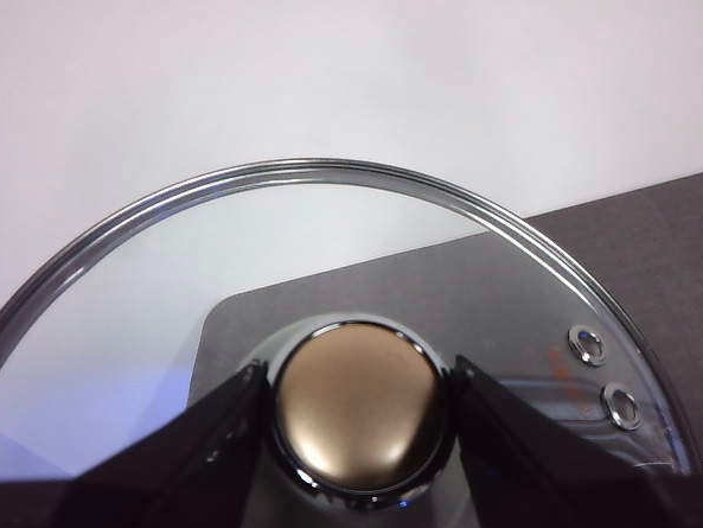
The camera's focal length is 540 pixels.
**Question:** Which is the closer of the two, pixel column 183, row 209 or pixel column 627, row 108?
**Answer:** pixel column 183, row 209

**Question:** Is it the case that pixel column 525, row 179 lies farther from the camera than pixel column 345, row 408? Reply YES or NO.
**Answer:** YES

**Question:** Pixel column 364, row 507 and pixel column 577, row 452: which of them is farther from the lens?
**Answer:** pixel column 364, row 507

